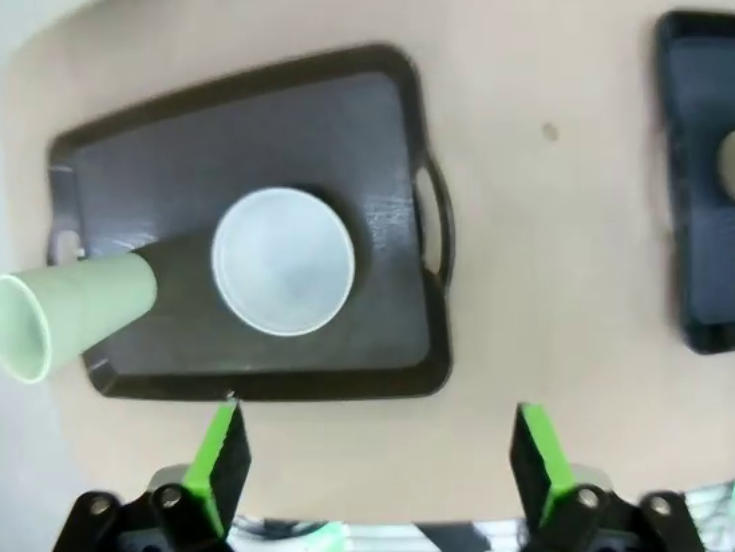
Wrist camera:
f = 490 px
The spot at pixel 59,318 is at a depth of 30.5 centimeters.
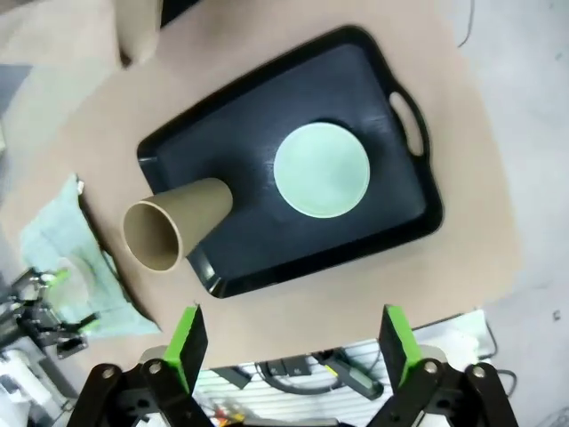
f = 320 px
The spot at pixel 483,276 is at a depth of 42.2 centimeters.
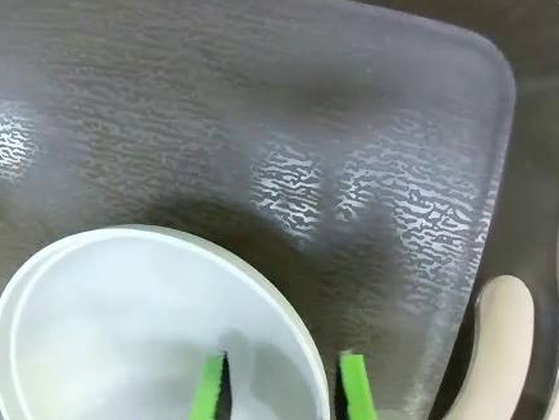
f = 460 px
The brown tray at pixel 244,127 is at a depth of 16.6 centimeters.
